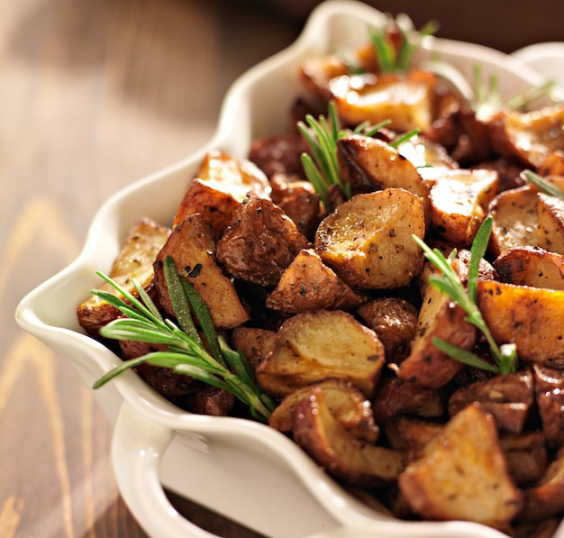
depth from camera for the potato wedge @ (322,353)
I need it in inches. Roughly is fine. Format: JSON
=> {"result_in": 13}
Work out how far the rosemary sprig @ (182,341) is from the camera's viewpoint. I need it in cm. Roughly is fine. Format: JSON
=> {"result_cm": 33}
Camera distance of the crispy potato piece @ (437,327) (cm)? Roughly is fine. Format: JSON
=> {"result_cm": 31}
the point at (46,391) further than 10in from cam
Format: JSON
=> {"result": true}
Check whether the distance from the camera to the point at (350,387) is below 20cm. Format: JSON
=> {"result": false}
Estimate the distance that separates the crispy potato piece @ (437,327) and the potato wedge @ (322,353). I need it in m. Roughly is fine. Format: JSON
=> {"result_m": 0.03}
